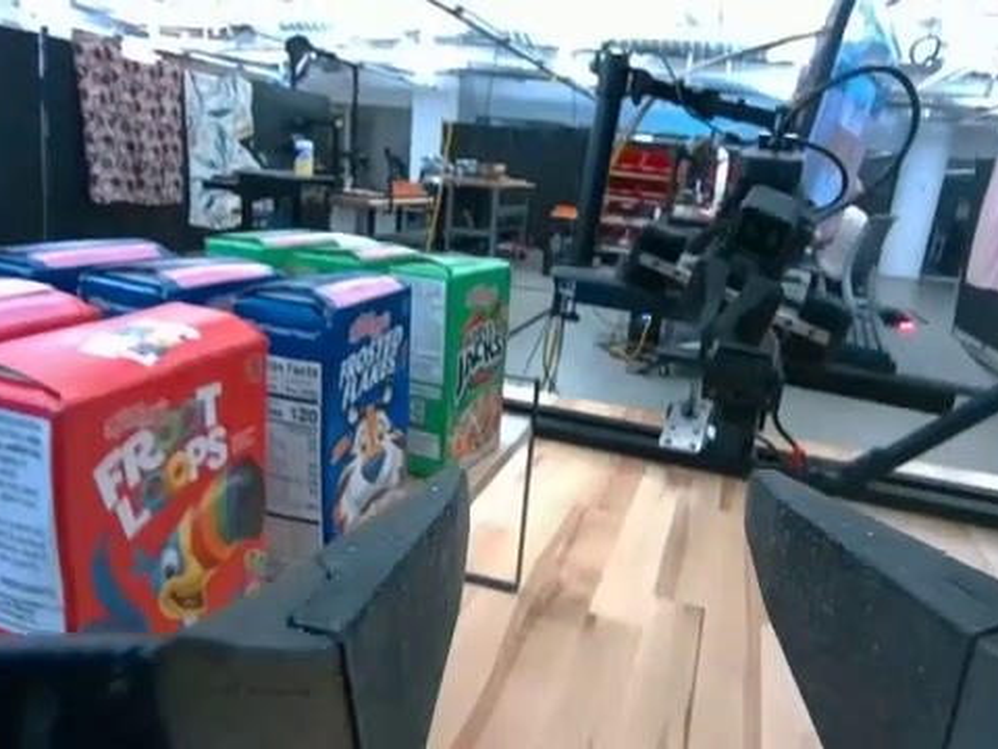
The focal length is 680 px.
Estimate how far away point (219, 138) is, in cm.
573.6
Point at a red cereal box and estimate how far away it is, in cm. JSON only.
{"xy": [92, 423], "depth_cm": 14.6}
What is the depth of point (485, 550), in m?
0.594
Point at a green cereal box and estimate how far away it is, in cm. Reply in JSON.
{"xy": [456, 283], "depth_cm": 35.5}
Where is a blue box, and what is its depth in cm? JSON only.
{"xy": [202, 281], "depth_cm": 27.0}
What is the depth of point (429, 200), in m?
5.294
